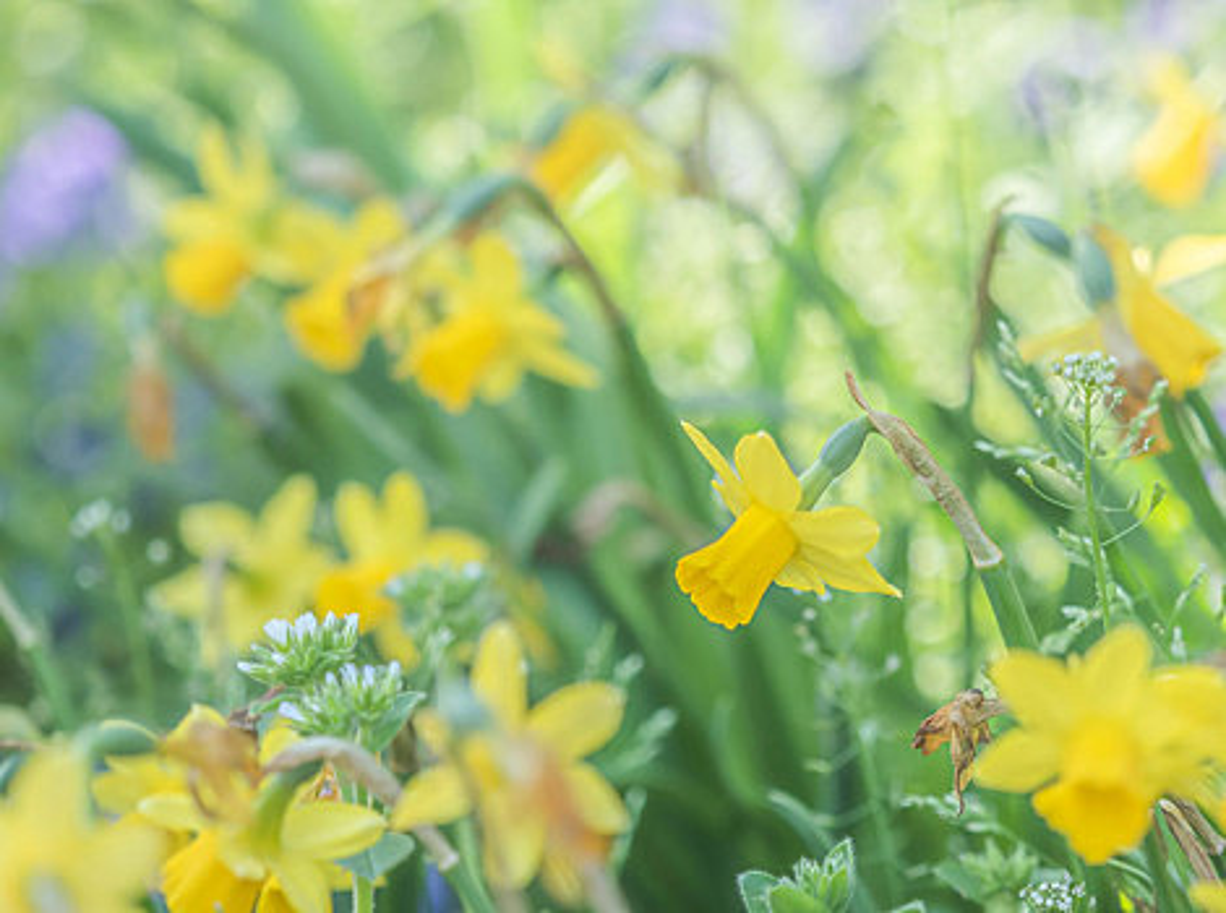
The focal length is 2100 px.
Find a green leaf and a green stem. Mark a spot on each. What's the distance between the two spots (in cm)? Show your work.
Green leaf: pixel (379, 856), depth: about 48.5 cm
Green stem: pixel (1094, 517), depth: about 48.8 cm
Gap in the image plane: about 18.3 cm
Depth gap = 48.8 - 48.5 = 0.3 cm
Total distance = sqrt(gap in the image plane^2 + depth gap^2) = sqrt(18.3^2 + 0.3^2) = 18.3 cm
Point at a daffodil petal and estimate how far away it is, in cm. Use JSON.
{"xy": [502, 674], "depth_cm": 43.8}
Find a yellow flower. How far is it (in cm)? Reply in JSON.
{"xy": [773, 538], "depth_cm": 50.3}
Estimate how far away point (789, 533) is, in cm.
50.5
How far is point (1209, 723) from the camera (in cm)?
41.3
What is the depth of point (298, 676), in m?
0.494
